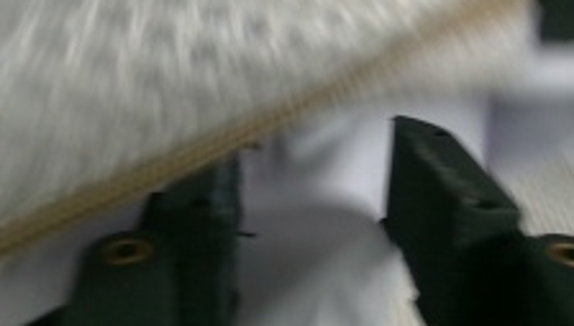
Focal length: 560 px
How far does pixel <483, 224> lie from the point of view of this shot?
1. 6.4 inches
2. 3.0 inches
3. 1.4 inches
2.
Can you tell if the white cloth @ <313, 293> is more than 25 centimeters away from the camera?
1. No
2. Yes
1.
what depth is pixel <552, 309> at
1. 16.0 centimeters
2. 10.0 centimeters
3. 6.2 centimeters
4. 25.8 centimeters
3.
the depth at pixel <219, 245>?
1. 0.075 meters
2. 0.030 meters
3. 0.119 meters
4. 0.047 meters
1.
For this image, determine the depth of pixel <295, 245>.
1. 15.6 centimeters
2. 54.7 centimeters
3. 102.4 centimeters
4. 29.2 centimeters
1.
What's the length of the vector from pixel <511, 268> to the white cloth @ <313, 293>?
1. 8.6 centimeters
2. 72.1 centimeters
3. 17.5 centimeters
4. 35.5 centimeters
1.
